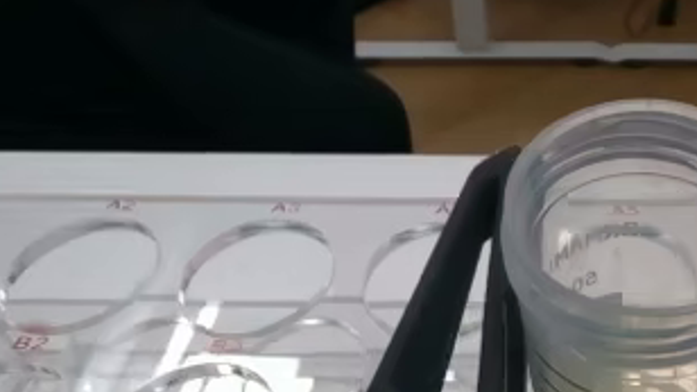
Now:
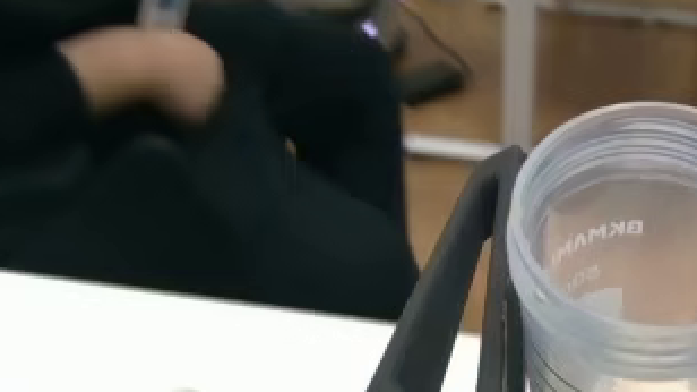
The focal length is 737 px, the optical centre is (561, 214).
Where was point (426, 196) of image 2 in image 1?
hidden
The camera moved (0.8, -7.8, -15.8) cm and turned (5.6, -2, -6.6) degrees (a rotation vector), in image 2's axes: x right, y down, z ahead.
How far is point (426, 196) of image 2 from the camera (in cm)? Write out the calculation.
Match in image 1: hidden, so can't triangulate
Estimated depth ≈ 172.4 cm
